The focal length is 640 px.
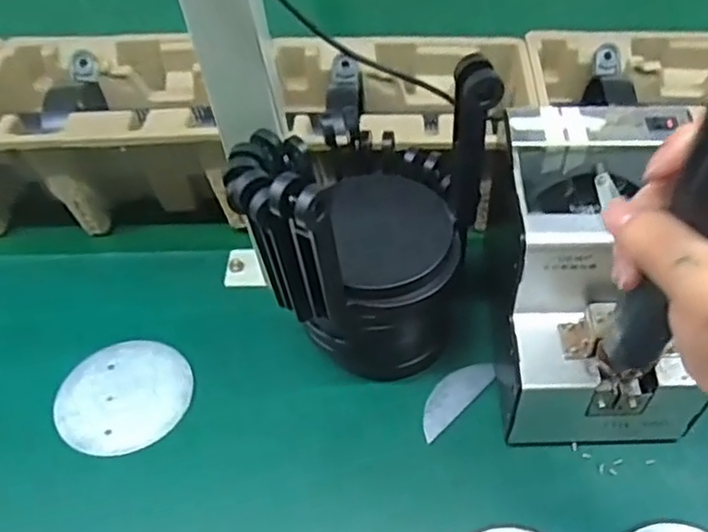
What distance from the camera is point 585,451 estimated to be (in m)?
0.419

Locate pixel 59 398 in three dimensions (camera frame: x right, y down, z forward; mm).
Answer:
(-209, 98, 485)

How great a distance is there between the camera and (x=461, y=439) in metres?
0.438

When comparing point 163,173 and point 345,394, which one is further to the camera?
point 163,173

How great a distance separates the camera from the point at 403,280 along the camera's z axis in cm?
41.2

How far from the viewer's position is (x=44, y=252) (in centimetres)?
60.1

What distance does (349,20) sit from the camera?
2.932 ft

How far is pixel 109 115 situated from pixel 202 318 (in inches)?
6.62

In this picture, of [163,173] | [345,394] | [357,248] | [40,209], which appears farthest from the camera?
[40,209]

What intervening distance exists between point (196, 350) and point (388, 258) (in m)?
0.182

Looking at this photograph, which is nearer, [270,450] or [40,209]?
[270,450]

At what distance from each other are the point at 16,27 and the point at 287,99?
661 millimetres

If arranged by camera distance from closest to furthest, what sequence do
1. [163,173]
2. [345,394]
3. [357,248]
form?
[357,248], [345,394], [163,173]

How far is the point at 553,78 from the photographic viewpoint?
1.964ft

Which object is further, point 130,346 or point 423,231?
point 130,346

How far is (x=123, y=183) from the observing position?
1.940 ft

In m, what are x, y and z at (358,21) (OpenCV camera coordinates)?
(0.012, -0.312, 0.890)

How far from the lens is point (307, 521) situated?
408 millimetres

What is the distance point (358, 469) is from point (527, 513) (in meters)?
0.118

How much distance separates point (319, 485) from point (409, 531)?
0.224 feet

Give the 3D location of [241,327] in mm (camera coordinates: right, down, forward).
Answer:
(-85, 50, 518)

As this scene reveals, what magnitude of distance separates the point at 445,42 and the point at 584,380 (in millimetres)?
348

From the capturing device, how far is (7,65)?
0.603m
